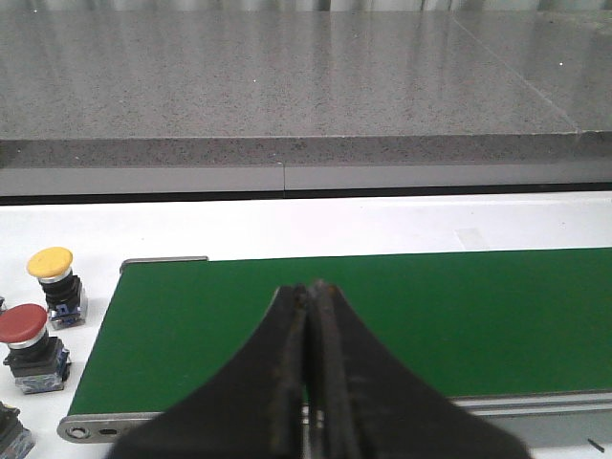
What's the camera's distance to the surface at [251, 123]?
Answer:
About 608 millimetres.
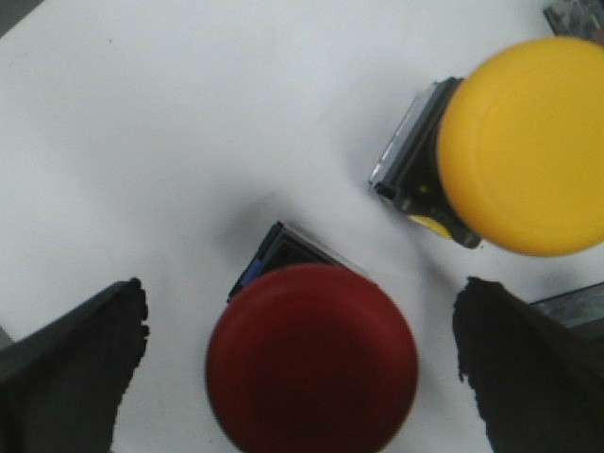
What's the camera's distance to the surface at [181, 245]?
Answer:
About 154 millimetres.
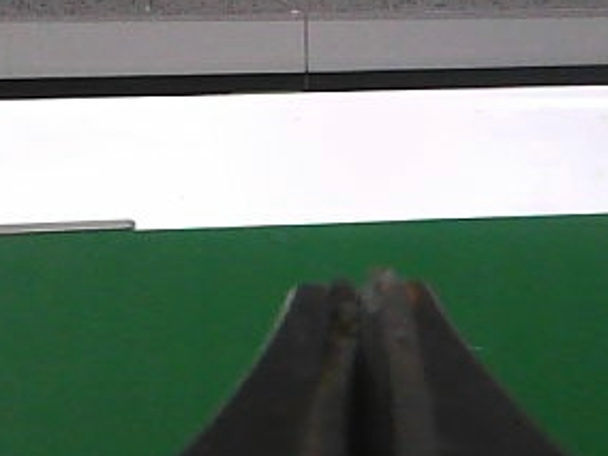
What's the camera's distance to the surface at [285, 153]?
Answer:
About 591 millimetres.
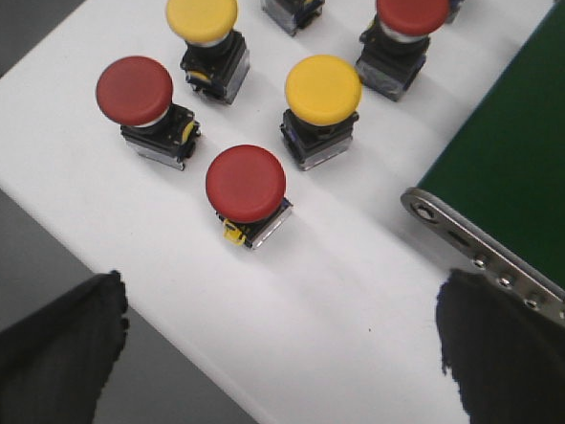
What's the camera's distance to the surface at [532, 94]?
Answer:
About 233 millimetres.
